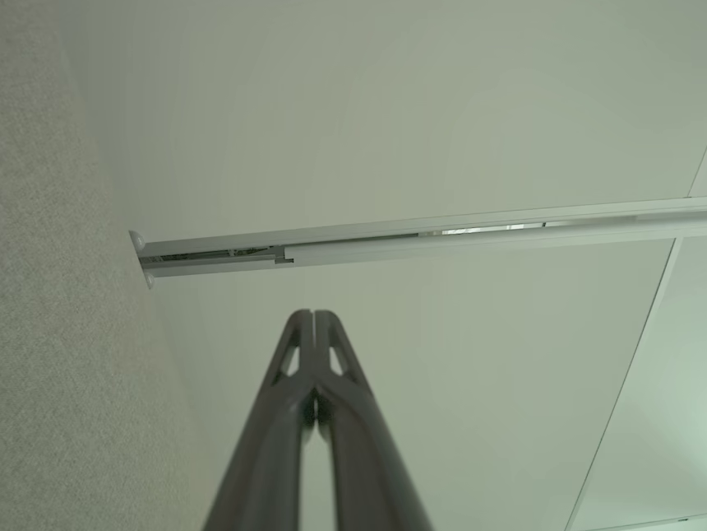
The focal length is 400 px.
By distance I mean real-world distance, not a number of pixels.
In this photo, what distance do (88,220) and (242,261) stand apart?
0.445m

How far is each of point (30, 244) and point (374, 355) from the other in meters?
0.707

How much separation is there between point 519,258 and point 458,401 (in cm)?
36.1

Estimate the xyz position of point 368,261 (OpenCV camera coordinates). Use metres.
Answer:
(0.029, -0.005, 0.758)

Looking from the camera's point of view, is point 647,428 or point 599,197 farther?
point 647,428

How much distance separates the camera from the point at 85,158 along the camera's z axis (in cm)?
29.5

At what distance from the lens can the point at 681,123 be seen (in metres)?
0.728

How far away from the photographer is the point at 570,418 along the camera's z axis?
3.232 feet

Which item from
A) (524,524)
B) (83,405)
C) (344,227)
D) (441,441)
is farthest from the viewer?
(524,524)

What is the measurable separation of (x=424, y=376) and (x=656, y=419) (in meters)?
0.632

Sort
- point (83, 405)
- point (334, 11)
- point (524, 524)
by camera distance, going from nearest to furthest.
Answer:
point (83, 405), point (334, 11), point (524, 524)

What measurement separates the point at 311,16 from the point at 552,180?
0.489m

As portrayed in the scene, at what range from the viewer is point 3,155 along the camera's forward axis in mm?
198

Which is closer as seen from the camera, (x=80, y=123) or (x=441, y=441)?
(x=80, y=123)

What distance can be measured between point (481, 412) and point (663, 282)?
1.506 ft

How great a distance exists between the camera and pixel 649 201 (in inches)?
30.72

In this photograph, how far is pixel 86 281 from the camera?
26.6 cm

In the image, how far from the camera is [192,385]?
829mm

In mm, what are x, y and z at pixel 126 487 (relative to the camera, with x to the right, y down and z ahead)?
(-171, 167, 275)

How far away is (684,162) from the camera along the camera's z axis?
30.15 inches

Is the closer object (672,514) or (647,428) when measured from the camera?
(647,428)

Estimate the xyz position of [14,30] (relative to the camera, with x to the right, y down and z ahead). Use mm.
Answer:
(-201, -141, 224)

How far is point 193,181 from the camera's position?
0.652 metres
